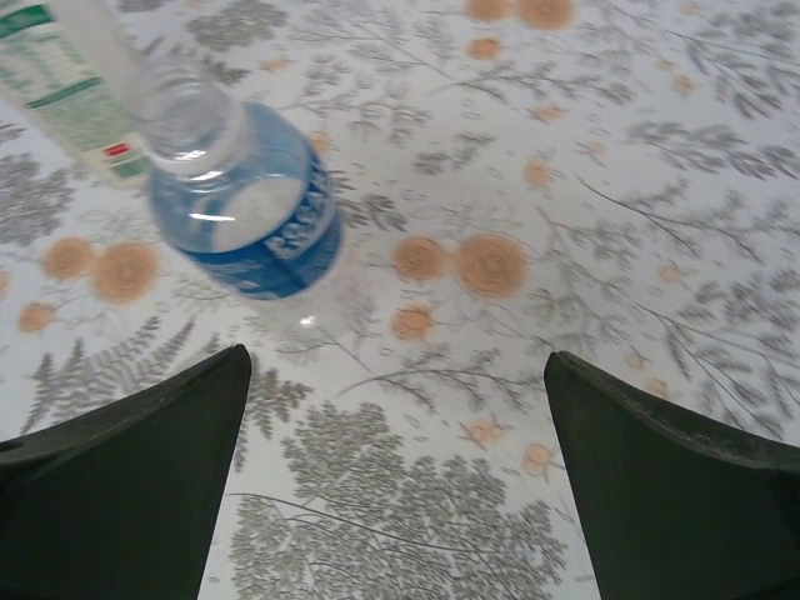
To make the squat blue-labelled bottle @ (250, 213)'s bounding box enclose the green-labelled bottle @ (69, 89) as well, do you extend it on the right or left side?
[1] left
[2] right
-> 1
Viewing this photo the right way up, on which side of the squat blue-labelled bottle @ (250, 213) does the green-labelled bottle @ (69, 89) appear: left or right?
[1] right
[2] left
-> 2
